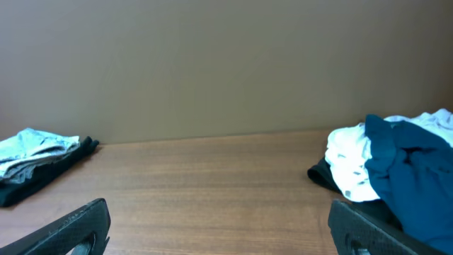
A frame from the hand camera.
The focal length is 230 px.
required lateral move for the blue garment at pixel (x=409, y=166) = right
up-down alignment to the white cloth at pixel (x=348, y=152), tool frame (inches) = 6 down
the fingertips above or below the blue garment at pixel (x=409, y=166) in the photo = below
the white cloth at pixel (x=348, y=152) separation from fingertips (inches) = 17
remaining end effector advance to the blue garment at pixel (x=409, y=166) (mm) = 225
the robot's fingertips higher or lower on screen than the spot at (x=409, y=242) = higher
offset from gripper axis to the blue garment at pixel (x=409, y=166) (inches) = 11 right, 5 down
